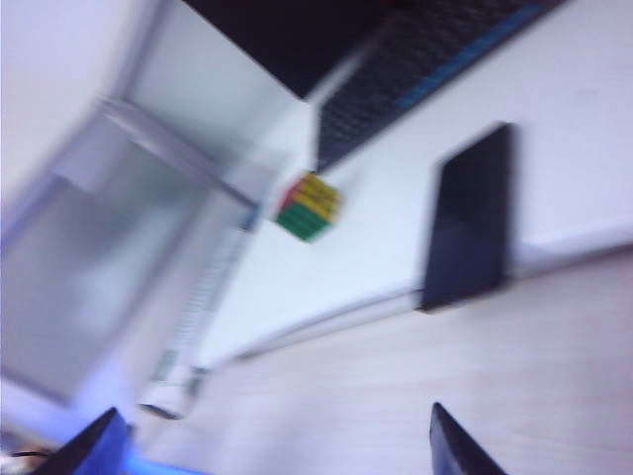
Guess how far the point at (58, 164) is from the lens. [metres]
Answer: 0.906
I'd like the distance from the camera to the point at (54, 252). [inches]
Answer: 34.2
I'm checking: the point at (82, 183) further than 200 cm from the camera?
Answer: no
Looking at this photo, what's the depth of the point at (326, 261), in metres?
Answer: 0.509
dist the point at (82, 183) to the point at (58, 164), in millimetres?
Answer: 55
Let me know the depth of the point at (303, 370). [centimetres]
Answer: 53.0
